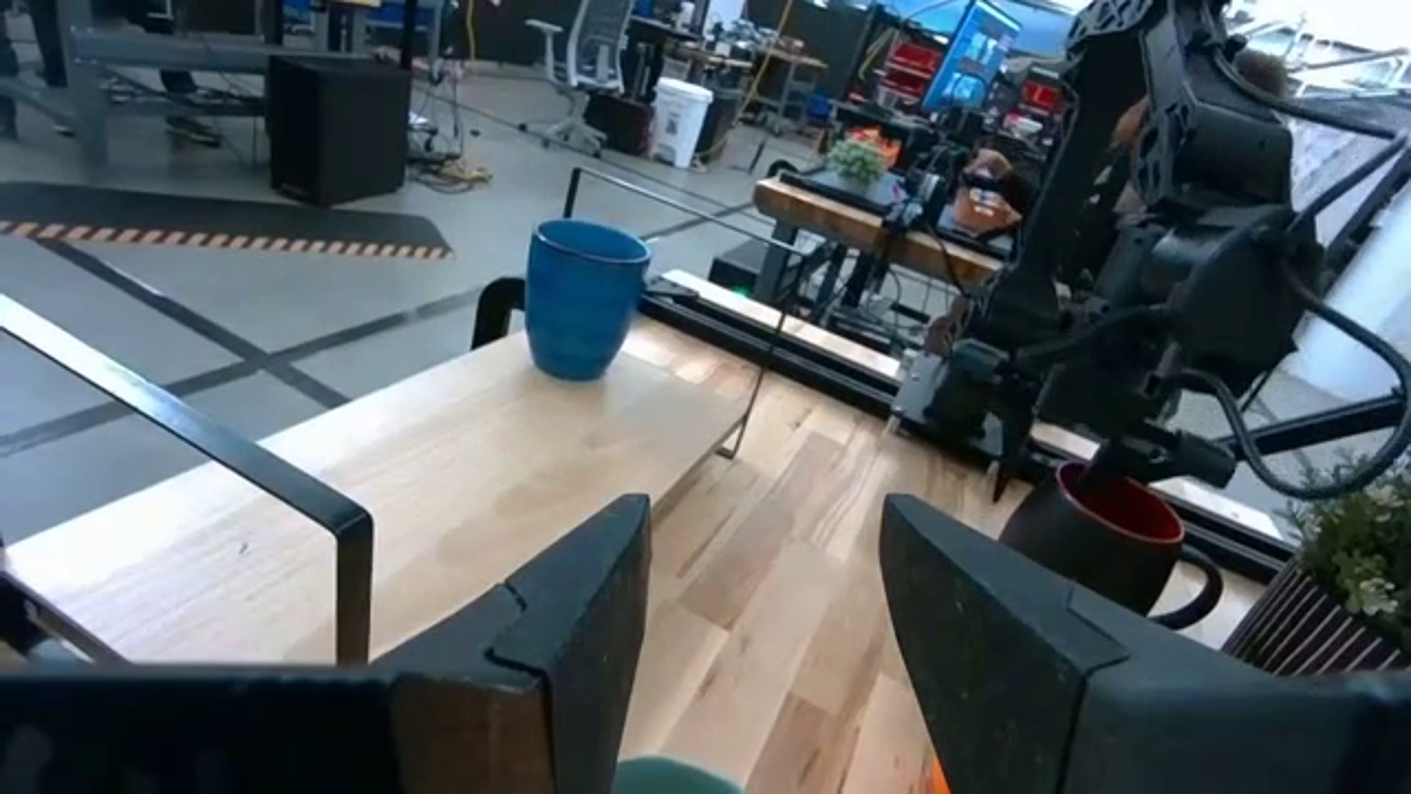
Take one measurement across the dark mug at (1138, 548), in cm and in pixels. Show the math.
Physical span: about 15.0 cm
Opposite edges: (1030, 494), (1222, 590)
Span in the image = sqrt((1222 - 1030)^2 + (590 - 494)^2) = 215 px
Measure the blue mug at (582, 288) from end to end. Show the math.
Physical span: about 12.0 cm
Opposite edges: (563, 378), (596, 225)
Span in the image = sqrt((596 - 563)^2 + (378 - 225)^2) = 157 px
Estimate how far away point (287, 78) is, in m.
2.996
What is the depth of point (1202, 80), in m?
0.449
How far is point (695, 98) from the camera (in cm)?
480.3
